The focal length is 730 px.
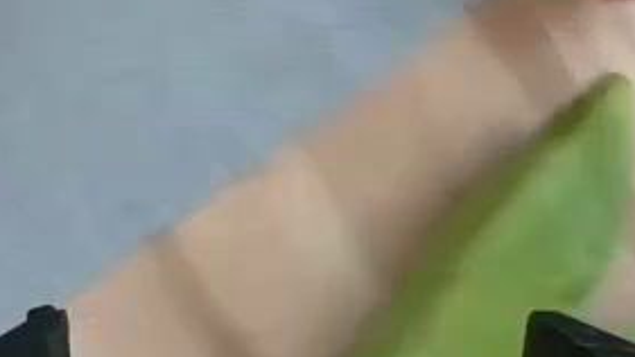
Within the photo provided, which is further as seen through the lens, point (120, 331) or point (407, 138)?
point (407, 138)

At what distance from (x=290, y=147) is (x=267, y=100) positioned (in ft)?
0.051

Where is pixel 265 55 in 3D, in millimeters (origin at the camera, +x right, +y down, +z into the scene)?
(-16, -37, 220)

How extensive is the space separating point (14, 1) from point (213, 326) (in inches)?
4.28

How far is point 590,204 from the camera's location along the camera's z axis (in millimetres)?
207

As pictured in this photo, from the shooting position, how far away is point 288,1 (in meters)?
0.223

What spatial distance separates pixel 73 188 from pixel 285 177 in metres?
0.062

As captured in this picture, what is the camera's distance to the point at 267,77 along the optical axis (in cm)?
21.9

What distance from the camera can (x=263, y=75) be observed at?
219 mm

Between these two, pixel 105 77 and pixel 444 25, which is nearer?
pixel 105 77

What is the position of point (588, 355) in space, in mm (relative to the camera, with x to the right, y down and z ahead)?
(33, 22, 94)

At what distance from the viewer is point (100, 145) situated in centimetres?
20.4

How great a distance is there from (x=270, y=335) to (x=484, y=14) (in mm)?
122

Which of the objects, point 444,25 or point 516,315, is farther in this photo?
point 444,25

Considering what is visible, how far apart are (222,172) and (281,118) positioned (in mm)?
24

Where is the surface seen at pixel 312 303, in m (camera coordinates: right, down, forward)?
(-0.002, 0.037, 0.217)

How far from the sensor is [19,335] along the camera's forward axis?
8.9cm

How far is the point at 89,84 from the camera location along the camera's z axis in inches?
8.05

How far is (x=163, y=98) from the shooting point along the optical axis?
0.210 metres

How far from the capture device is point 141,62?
0.686 ft
